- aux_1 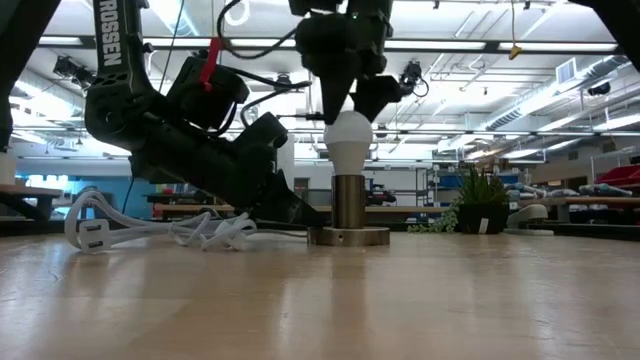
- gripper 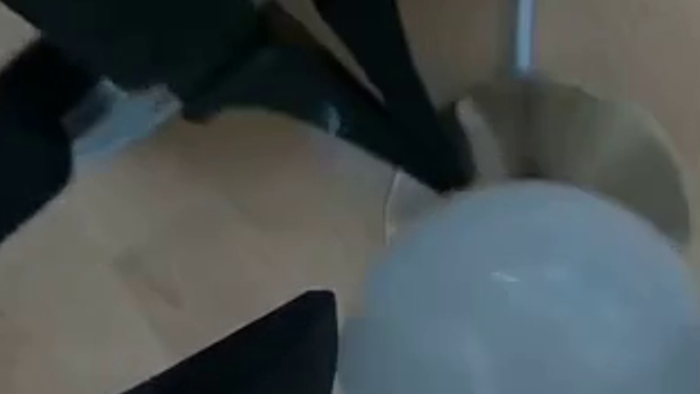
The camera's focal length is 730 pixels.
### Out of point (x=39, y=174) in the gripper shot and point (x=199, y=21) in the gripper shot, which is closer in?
Pretty sure it's point (x=199, y=21) in the gripper shot.

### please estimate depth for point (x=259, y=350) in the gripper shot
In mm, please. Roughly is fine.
Point (x=259, y=350) in the gripper shot sits about 86 millimeters away.

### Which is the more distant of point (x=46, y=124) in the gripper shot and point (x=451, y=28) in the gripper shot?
Farther: point (x=451, y=28) in the gripper shot

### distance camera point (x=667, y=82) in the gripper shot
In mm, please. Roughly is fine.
About 220 millimeters.

